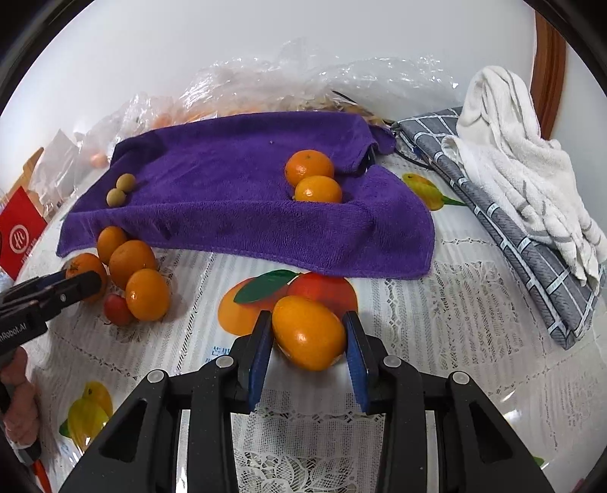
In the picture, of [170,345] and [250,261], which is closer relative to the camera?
[170,345]

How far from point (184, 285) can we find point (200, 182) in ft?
0.408

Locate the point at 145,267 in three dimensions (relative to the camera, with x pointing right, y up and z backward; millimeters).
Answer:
(-111, -7, -132)

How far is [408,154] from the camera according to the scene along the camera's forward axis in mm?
259

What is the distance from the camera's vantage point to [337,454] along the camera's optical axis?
82 mm

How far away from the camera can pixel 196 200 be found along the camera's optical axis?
19.8 cm

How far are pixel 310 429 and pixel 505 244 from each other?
0.199 m

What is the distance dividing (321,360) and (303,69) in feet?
1.181

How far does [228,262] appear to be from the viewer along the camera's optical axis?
155 mm

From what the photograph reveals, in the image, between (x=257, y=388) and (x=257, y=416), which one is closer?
(x=257, y=388)

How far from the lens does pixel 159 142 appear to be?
280 millimetres

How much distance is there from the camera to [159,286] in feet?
0.399

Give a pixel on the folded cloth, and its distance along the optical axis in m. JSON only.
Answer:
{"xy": [504, 227], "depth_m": 0.143}

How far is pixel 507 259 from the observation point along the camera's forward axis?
5.85 inches

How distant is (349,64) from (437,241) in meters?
0.254

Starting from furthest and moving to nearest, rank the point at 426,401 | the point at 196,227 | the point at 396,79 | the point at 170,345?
the point at 396,79 → the point at 196,227 → the point at 170,345 → the point at 426,401

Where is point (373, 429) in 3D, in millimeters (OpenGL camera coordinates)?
(32, -83, -88)

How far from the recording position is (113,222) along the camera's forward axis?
0.496 ft
